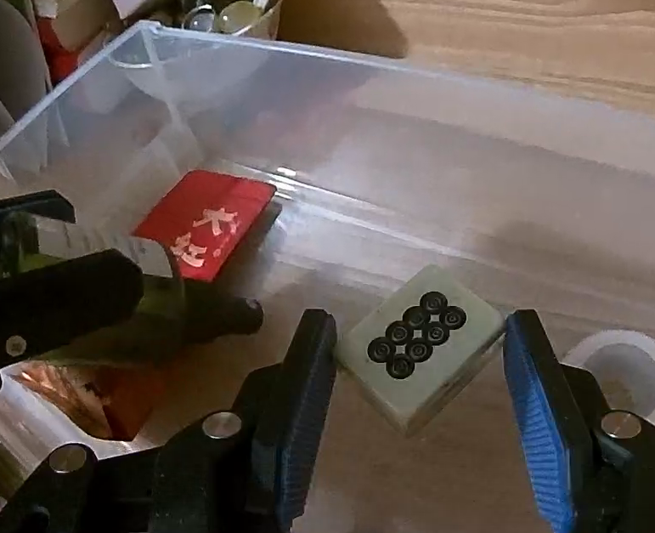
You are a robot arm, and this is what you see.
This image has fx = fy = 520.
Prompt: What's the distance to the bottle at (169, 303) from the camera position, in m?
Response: Approx. 0.148 m.

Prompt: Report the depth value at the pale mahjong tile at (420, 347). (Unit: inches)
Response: Approx. 4.4 in.

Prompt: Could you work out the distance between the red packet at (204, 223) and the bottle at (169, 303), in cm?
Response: Approx. 8.1 cm.

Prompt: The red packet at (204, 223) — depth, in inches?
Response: Approx. 8.8 in.

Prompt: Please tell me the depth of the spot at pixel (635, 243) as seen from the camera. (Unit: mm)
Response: Approx. 167 mm.

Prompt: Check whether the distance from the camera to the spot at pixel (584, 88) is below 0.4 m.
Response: Yes.

